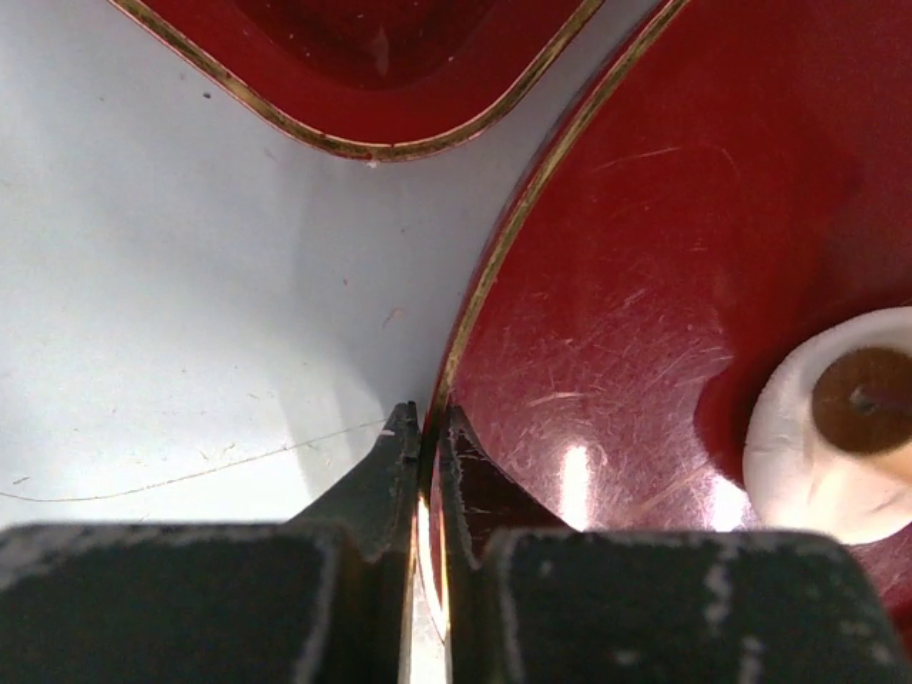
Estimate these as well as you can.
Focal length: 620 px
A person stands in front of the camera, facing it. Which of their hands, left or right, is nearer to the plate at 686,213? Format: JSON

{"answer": "left"}

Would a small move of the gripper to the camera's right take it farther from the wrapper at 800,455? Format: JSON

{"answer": "no"}

